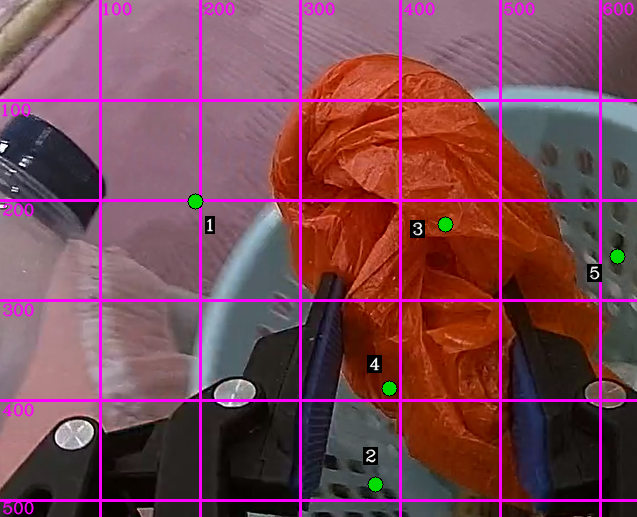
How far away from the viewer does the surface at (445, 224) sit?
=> Close to 11.0 centimeters.
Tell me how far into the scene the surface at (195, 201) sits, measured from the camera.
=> Estimated at 61.2 centimeters.
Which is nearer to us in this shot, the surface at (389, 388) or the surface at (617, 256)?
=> The surface at (389, 388) is closer to the camera.
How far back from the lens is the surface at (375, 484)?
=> The surface at (375, 484) sits about 32.1 centimeters away.
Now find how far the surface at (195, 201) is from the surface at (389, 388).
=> 53.1 centimeters or so.
